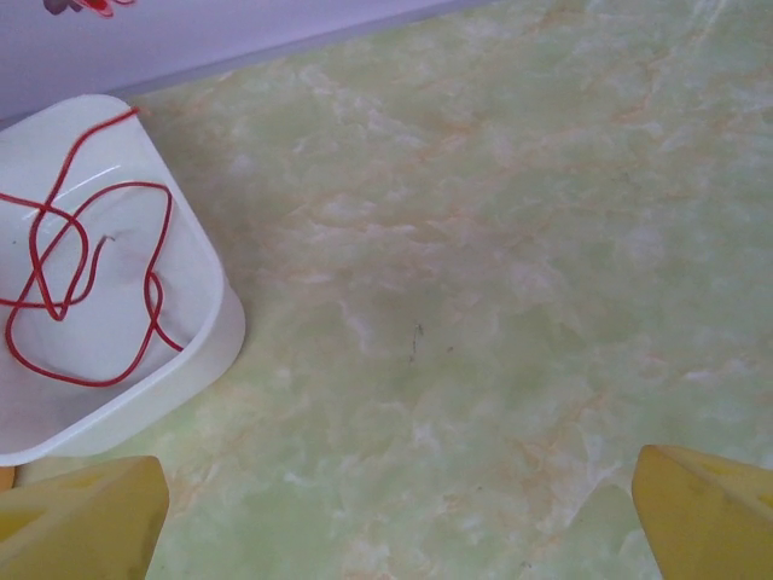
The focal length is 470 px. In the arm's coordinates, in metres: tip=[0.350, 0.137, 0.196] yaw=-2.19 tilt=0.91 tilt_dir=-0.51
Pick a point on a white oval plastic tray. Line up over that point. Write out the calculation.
White oval plastic tray: pixel (50, 416)
Where the gripper would land: (445, 509)
Offset right in the picture ≈ -0.245 m
Offset up in the picture ≈ 0.058 m
Picture right, in the arm's axes = (cos(yaw), sin(yaw)) = (cos(-2.19), sin(-2.19)) = (-0.580, -0.814)
Picture up, in the arm's axes = (-sin(yaw), cos(yaw)) = (0.814, -0.580)
Move = offset right × picture right + offset up × picture up = -0.245 × (-0.580, -0.814) + 0.058 × (0.814, -0.580) = (0.189, 0.166) m
Target = tip + move = (0.350, 0.137) + (0.189, 0.166) = (0.539, 0.303) m
Distance to move = √(0.189² + 0.166²) = 0.252 m
Lined up already (within 0.02 m)? 0.252 ≥ 0.02, so no
